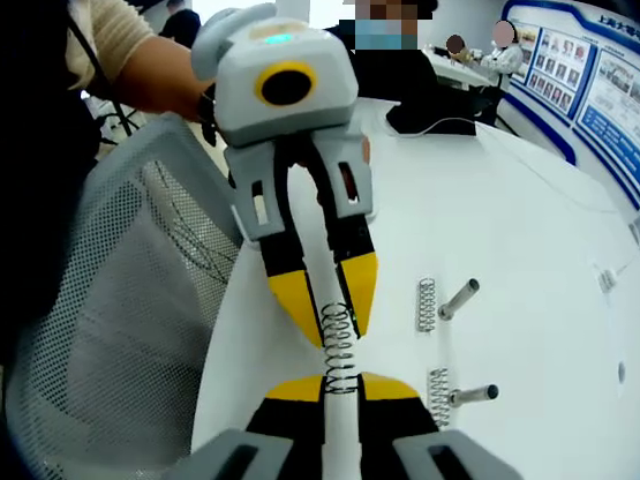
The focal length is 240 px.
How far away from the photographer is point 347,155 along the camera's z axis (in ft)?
0.45

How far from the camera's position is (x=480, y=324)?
7.58 inches

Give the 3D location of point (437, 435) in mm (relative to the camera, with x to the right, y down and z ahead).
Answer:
(31, 53, 45)

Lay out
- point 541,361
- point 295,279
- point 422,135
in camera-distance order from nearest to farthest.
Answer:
point 295,279 → point 541,361 → point 422,135

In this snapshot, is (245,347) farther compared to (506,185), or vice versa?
(506,185)

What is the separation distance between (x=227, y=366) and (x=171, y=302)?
0.11 meters

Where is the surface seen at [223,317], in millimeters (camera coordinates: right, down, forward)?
(-93, 71, 208)

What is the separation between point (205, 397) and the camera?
16.0cm

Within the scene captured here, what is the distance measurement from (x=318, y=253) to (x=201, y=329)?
0.620 ft

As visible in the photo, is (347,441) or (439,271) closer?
(347,441)

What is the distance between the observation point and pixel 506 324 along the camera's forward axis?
0.619 ft

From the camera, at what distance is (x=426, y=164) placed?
0.36 meters

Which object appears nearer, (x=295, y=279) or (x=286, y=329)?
(x=295, y=279)

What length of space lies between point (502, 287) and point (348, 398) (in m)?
0.21

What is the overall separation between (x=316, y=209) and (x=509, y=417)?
0.32 meters

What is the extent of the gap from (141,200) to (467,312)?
35.1cm

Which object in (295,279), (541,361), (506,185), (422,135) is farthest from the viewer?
(422,135)

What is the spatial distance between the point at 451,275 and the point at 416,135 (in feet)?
1.06

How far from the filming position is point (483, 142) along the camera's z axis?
44.4cm

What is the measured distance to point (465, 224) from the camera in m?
0.28

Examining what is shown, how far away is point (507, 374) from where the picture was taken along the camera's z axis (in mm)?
155

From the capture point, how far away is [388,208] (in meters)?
0.29

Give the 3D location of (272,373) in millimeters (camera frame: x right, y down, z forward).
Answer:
(-41, 109, 177)
